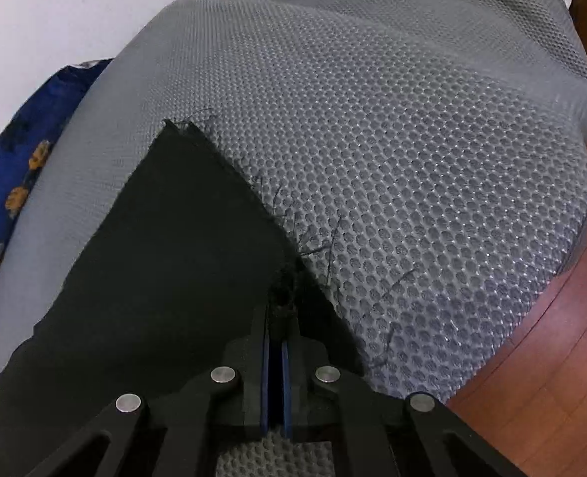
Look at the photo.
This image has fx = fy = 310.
Operator: If I'm looking through this camera, how far away is the mattress @ (x=400, y=146)?
A. 7.7 in B. 11.2 in C. 3.7 in D. 5.3 in
Robot: D.
Operator: Compute the depth of the pants @ (x=186, y=236) in camera coordinates.
A. 6.5 in B. 4.1 in
Robot: A.
Operator: Say whether the point at (x=422, y=210) sits closer to the lens than the point at (x=142, y=406) does.
A. No B. Yes
Robot: A.
